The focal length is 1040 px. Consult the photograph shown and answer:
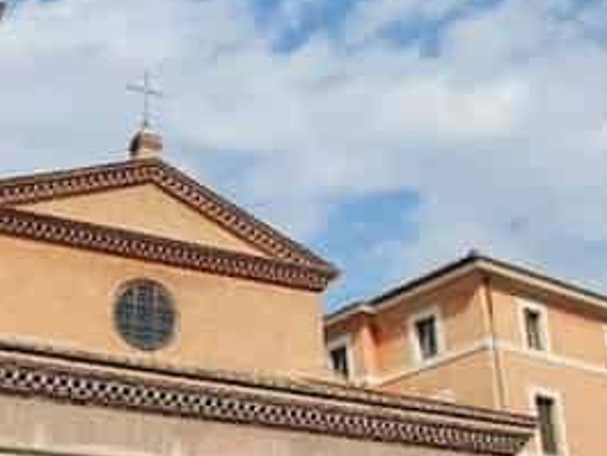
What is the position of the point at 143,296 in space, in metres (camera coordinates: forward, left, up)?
(17.81, 2.78, -1.20)

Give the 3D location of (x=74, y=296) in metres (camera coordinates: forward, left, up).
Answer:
(17.14, 3.83, -1.16)

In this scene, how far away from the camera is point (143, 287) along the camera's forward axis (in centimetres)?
1786

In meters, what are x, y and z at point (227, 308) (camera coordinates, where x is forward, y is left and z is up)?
(18.57, 1.38, -1.45)

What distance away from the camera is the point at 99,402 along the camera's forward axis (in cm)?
1291

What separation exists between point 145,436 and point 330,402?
3.00m

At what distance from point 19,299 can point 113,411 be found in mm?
4339

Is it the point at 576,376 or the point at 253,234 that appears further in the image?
the point at 576,376

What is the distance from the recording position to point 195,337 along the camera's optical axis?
58.8 feet

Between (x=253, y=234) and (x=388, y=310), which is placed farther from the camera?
(x=388, y=310)

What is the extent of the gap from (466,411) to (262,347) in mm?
4034

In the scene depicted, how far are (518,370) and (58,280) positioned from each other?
1144cm

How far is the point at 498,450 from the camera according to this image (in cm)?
1693

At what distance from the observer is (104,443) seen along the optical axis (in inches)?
502

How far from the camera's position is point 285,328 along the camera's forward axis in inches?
752

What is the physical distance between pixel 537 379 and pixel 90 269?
37.8ft

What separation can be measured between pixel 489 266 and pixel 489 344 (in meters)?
1.78

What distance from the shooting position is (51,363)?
1254cm

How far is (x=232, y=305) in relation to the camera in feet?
61.2

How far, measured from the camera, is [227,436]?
13.9m
